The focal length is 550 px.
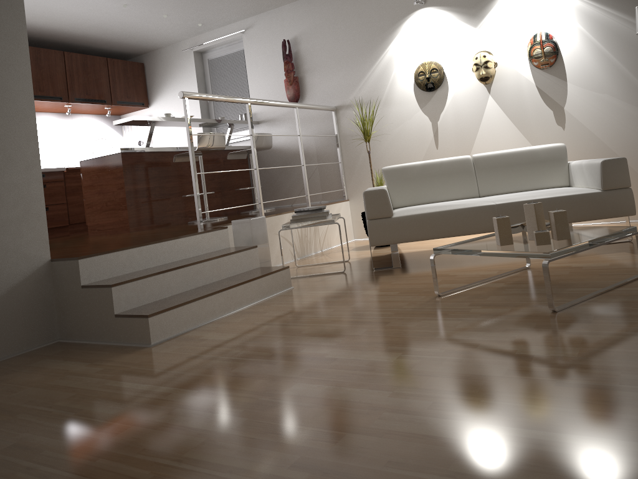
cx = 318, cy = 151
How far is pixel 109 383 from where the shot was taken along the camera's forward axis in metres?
2.16

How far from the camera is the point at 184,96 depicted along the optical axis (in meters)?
4.13

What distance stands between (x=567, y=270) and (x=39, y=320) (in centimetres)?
293

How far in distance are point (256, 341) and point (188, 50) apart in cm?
546

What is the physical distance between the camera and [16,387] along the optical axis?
2.27 metres

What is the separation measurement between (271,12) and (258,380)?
5220 mm

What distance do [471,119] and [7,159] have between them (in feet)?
13.0

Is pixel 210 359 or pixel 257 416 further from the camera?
pixel 210 359

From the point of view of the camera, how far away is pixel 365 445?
1.38 metres

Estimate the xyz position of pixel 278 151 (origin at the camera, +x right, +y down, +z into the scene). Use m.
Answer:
(-0.48, -0.01, 6.52)

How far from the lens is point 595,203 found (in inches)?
142

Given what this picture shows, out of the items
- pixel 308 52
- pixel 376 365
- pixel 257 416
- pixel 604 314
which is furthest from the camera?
pixel 308 52

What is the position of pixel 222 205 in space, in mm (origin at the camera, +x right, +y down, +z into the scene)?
(-1089, 603, 6173)

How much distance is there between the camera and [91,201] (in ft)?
17.5

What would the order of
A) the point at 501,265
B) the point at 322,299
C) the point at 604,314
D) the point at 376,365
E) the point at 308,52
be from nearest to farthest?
1. the point at 376,365
2. the point at 604,314
3. the point at 322,299
4. the point at 501,265
5. the point at 308,52

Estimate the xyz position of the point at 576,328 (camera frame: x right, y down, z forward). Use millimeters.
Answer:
(974, 667, 2068)

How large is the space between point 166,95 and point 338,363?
6085 mm

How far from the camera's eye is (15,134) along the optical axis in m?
2.98

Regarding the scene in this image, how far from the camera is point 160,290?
3039 mm

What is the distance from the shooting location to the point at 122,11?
19.5 ft

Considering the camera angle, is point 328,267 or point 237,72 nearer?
point 328,267

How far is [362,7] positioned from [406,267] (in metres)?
3.12

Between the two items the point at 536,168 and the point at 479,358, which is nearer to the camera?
the point at 479,358
